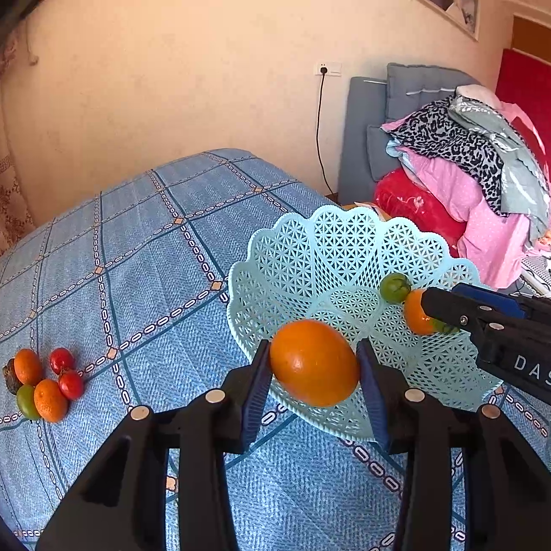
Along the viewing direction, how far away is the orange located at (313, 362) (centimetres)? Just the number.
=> 9.9
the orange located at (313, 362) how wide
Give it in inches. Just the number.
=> 1.3
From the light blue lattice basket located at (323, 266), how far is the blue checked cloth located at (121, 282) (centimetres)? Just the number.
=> 22.6
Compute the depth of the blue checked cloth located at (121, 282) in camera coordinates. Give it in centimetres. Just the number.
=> 23.3
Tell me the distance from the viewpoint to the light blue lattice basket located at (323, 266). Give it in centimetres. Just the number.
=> 25.4
